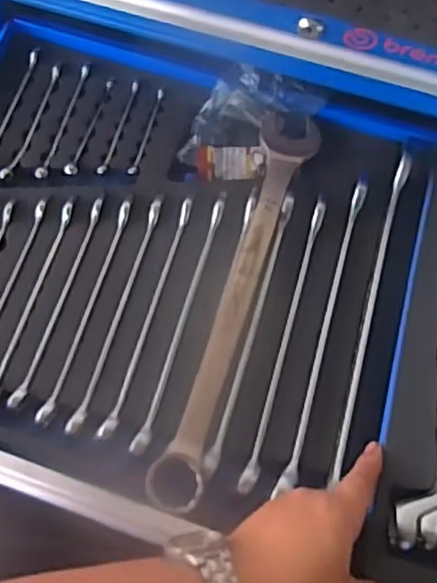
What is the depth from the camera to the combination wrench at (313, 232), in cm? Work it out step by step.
Edges: (324, 202), (244, 493)
Real size across the line of sight ≈ 25.0 cm
Size in the image = √((324 − 244)² + (493 − 202)²) = 302 px
Focal length ≈ 670 px
Distance from the camera = focal length × real size / size in the image = 670 × 25.0 / 302 = 55.5 cm
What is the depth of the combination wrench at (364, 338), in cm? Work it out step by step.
Edges: (406, 151), (330, 484)
Real size across the line of sight ≈ 28.7 cm
Size in the image = √((406 − 330)² + (484 − 151)²) = 342 px
Distance from the camera = focal length × real size / size in the image = 670 × 28.7 / 342 = 56.2 cm
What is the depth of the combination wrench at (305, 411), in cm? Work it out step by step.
Edges: (366, 184), (282, 492)
Real size across the line of sight ≈ 26.6 cm
Size in the image = √((366 − 282)² + (492 − 184)²) = 319 px
Distance from the camera = focal length × real size / size in the image = 670 × 26.6 / 319 = 55.9 cm
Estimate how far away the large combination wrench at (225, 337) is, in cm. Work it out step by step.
Edges: (298, 115), (167, 509)
Real size across the line of sight ≈ 35.3 cm
Size in the image = √((298 − 167)² + (509 − 115)²) = 415 px
Distance from the camera = focal length × real size / size in the image = 670 × 35.3 / 415 = 57.0 cm
